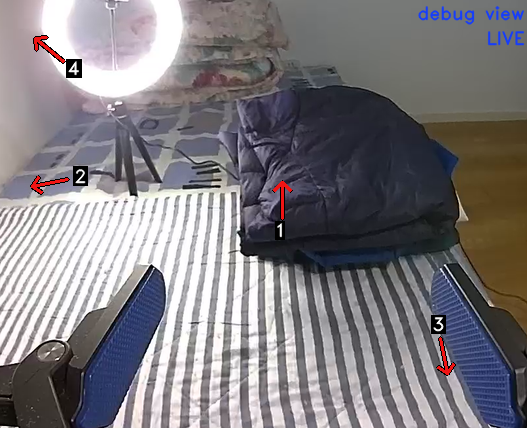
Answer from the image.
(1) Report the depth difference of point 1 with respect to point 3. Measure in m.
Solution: 0.085 meters more distance.
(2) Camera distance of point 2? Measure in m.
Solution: 0.844 meters.
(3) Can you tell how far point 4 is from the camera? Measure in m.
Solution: Point 4 sits about 1.103 meters away.
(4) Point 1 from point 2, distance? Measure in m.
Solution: It comes to 0.671 meters.
